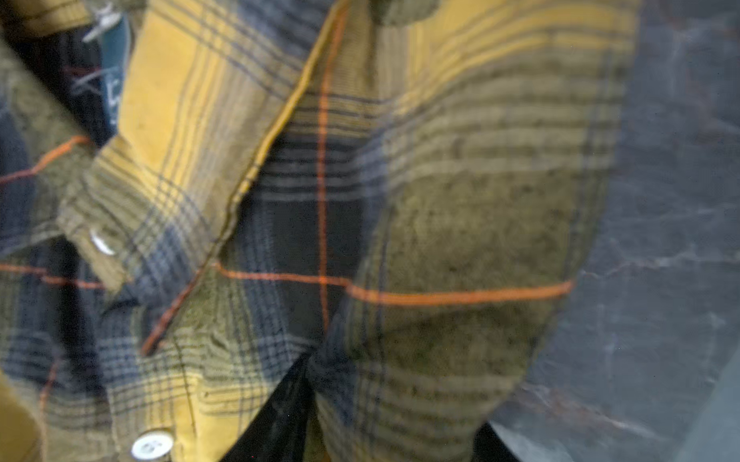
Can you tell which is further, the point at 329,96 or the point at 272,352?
the point at 272,352

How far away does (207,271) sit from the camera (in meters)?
0.085

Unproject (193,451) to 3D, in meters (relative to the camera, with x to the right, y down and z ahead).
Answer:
(-0.069, 0.080, 0.105)

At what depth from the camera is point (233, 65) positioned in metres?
0.060

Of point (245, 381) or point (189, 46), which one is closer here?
point (189, 46)

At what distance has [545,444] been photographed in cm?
8.7

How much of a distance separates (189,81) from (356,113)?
0.134 ft

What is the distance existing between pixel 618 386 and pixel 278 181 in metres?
0.111

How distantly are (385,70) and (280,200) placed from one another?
0.043m

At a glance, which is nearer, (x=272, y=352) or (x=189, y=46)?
(x=189, y=46)

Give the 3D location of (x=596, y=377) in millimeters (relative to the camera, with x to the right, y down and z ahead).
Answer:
(65, 39, 79)

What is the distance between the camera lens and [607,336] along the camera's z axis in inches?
3.01

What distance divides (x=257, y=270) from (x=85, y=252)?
5.2 cm

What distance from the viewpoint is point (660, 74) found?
6.5cm

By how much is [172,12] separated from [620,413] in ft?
0.505

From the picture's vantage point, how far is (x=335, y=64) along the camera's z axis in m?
0.063

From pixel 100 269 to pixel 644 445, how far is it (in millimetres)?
169

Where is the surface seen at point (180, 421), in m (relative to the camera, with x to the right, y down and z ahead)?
(-0.073, 0.068, 0.103)

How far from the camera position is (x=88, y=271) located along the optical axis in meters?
0.093

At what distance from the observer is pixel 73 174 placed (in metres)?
0.079

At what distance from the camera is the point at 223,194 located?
7.2 cm
